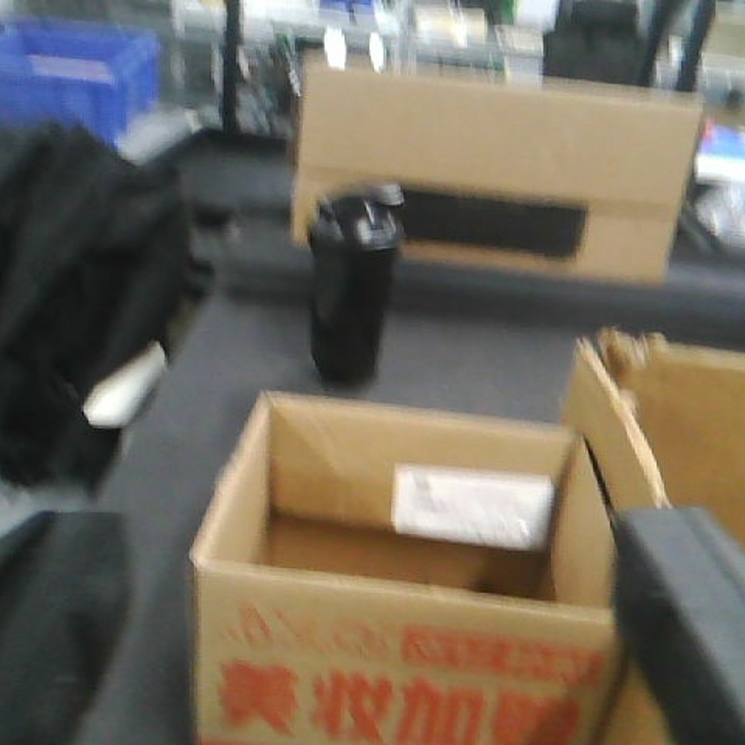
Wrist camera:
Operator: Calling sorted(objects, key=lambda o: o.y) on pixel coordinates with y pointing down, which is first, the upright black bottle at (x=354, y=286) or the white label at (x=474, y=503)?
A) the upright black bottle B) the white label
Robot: A
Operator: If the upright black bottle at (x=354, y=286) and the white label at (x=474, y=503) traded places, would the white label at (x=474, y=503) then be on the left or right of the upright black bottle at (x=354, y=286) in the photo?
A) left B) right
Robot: A
